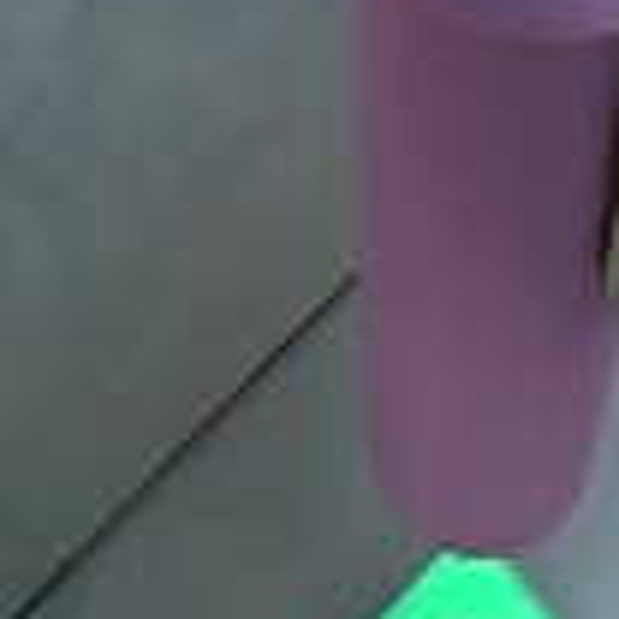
**Which is nearer to the camera, would you say: the spot at (74,348) or the spot at (485,532)?**
The spot at (485,532)

**how far the spot at (366,32) from the spot at (74,348)**
Roughly 35.4 centimeters

**State how much farther from the camera the spot at (205,592) is than the spot at (366,32).**
Roughly 32.5 centimeters

